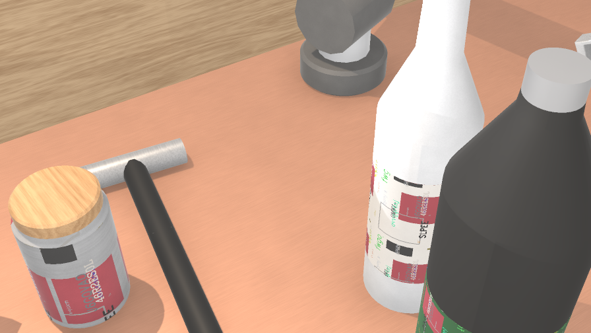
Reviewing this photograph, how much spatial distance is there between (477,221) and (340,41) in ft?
1.51

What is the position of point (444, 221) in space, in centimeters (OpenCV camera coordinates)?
(8.0, 2.9, 38.1)

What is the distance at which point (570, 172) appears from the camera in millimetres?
336

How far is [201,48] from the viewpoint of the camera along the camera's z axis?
996mm

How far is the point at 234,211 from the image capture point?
0.69m

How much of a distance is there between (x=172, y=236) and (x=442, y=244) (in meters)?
0.31

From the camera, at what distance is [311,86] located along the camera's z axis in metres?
0.84

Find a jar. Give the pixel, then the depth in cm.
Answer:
(70, 245), 52.1 cm

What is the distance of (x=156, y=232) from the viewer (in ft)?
2.10

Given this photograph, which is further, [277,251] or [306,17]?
[306,17]

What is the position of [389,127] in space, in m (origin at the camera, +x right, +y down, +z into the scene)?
(0.065, -0.027, 0.487)

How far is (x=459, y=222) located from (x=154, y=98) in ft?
1.78

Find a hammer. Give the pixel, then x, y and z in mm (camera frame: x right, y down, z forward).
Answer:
[161, 225], at (-122, 54, 644)

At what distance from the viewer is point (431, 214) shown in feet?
1.70

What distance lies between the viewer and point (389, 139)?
0.49 m

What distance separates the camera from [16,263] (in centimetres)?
64.6

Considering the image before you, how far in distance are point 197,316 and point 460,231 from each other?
27.5 centimetres

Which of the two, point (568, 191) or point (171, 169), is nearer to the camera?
point (568, 191)

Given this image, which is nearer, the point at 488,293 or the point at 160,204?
the point at 488,293
